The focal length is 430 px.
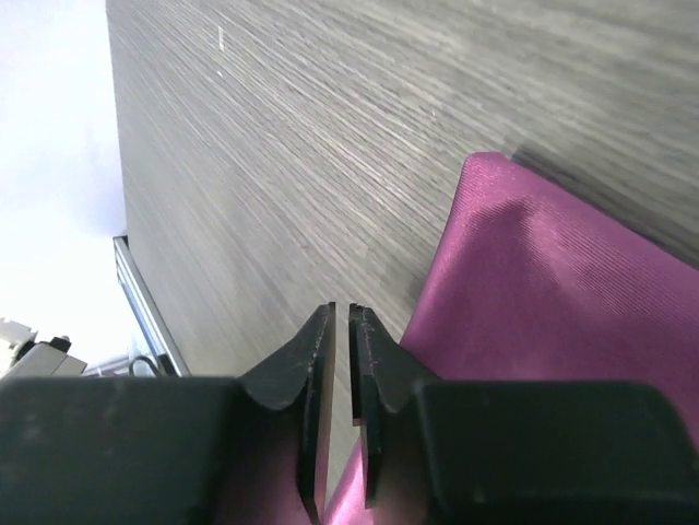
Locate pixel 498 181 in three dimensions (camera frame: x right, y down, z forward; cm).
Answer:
(3.7, -2.0, 10.7)

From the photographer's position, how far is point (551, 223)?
0.10 meters

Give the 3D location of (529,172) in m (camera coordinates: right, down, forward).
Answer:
(0.043, -0.022, 0.103)

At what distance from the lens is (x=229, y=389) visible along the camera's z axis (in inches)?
1.60

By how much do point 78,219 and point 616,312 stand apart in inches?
25.06

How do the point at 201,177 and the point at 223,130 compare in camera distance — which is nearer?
the point at 223,130

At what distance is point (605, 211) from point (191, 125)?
260 millimetres

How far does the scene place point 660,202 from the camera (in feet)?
0.28

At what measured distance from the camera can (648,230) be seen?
0.09 metres

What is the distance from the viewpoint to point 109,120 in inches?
19.76

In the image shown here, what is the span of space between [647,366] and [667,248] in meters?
0.03

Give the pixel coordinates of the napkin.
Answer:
(557, 295)

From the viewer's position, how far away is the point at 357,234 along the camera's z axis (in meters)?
0.17

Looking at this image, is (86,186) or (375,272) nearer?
(375,272)

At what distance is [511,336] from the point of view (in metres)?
0.12

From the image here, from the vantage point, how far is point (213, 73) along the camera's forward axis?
23.8cm

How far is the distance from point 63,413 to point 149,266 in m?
0.50

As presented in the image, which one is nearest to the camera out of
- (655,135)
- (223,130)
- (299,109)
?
(655,135)
